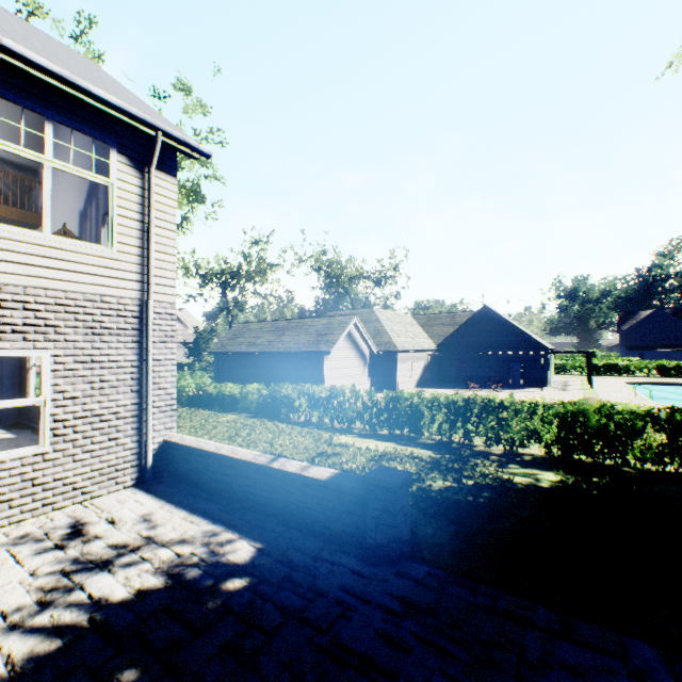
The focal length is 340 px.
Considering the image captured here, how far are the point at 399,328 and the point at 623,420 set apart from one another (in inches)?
969

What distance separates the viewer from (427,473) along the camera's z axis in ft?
26.6

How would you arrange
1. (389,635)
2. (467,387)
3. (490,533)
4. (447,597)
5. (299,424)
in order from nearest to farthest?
(389,635) < (447,597) < (490,533) < (299,424) < (467,387)

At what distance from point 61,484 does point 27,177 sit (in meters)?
11.8

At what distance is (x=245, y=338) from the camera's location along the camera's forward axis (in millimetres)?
24891

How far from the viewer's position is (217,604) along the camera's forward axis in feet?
11.1

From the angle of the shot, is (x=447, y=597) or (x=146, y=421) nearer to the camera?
(x=447, y=597)

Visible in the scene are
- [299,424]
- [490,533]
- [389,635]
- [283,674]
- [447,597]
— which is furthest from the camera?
[299,424]

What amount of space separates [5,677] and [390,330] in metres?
29.8

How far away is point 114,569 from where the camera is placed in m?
3.95

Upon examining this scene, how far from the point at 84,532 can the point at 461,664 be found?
4.99m

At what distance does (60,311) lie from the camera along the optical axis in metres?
5.52

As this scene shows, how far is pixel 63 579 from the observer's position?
12.4ft

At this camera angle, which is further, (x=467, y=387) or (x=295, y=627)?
(x=467, y=387)

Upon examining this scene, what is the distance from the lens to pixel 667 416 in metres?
9.19

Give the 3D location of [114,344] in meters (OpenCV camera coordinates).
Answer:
(-4.10, 0.07, 6.17)

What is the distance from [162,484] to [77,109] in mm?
6766

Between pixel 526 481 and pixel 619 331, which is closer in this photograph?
pixel 526 481

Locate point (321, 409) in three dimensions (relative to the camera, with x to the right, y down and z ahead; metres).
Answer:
(-0.97, 3.39, 16.80)

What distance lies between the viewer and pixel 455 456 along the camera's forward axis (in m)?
10.9

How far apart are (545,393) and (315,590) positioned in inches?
1096

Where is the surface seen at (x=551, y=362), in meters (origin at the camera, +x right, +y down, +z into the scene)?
(22.53, 2.34, 36.50)

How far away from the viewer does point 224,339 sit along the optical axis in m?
26.2
